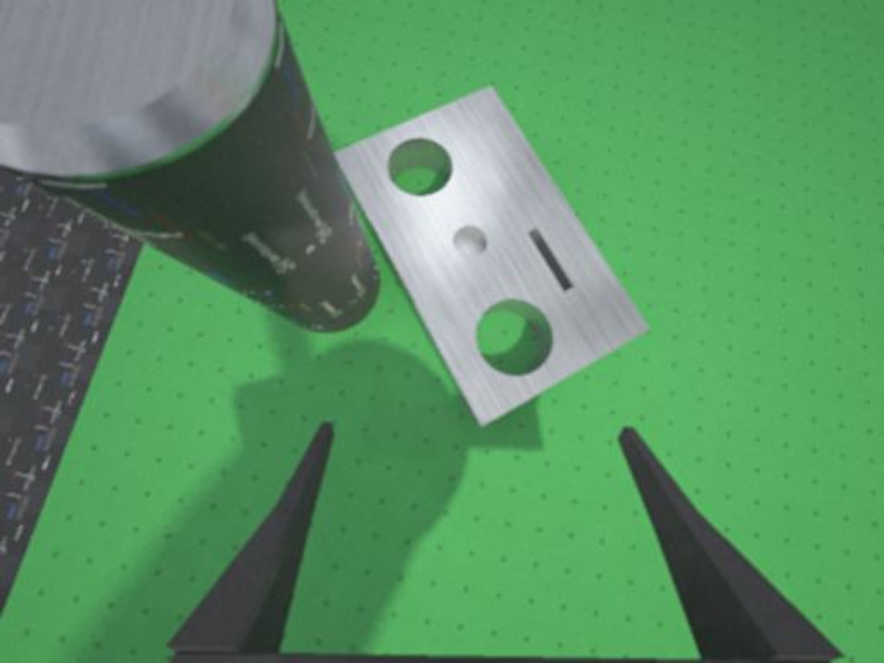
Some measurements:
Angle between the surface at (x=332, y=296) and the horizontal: 90 degrees
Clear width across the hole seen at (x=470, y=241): 0.7 inches
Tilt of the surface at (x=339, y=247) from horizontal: 90 degrees
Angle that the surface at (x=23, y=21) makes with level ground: 0 degrees
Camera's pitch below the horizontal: 79 degrees
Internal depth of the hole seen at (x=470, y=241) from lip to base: 0.4 inches
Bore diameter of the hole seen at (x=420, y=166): 1.3 inches
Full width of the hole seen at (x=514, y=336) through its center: 1.4 inches
